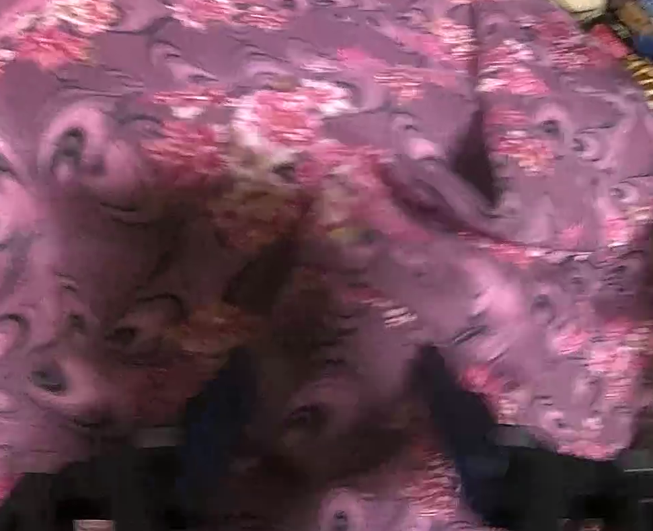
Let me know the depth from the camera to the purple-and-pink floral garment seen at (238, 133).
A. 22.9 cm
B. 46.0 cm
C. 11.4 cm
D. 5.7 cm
C

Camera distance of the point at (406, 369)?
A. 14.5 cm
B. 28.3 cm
A

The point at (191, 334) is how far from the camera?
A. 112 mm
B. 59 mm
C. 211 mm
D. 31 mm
A

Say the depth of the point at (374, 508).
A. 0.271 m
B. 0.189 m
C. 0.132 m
C

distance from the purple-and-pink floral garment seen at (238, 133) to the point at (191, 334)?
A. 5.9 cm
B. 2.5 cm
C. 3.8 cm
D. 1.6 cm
A

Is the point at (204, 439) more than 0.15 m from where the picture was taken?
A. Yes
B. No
B

